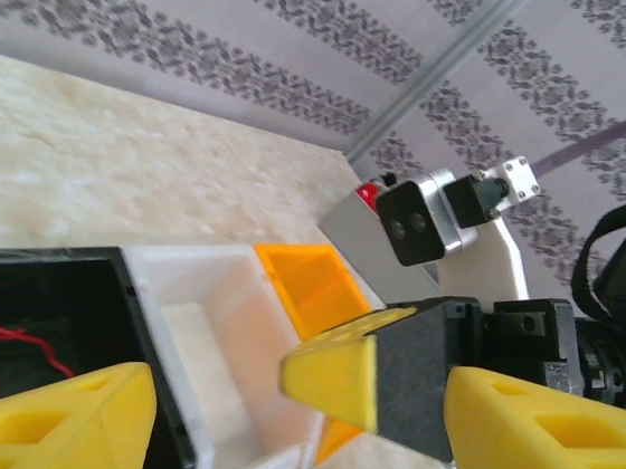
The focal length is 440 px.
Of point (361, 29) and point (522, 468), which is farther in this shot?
point (361, 29)

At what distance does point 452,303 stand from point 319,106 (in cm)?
63.7

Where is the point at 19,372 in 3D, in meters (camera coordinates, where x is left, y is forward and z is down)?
(0.185, 0.269, 0.087)

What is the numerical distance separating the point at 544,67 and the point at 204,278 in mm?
647

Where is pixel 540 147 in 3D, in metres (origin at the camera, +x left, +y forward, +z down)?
(-0.363, 0.709, -0.139)

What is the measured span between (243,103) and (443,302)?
0.56 m

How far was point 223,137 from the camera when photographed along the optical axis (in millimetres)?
621

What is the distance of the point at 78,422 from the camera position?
0.07 metres

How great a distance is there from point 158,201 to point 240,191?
13.5 centimetres

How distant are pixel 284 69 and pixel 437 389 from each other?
0.58 m

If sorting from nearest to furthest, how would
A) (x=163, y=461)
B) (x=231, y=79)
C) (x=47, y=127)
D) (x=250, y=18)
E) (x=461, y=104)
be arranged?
(x=163, y=461) → (x=47, y=127) → (x=250, y=18) → (x=231, y=79) → (x=461, y=104)

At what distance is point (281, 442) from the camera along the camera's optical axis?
0.35m

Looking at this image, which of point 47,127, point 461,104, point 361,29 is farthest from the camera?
point 461,104

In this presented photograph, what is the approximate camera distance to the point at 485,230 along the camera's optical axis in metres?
0.20

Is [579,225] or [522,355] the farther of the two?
[579,225]

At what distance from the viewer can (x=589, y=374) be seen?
192mm

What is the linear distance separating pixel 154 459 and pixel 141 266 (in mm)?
117

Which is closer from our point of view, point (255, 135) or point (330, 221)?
point (330, 221)

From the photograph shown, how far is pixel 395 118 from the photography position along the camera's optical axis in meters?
0.86

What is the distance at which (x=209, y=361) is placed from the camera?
1.223ft

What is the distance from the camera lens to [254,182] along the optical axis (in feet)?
1.98

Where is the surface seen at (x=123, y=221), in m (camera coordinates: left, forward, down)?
(0.178, 0.405, -0.012)

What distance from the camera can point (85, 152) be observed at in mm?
424
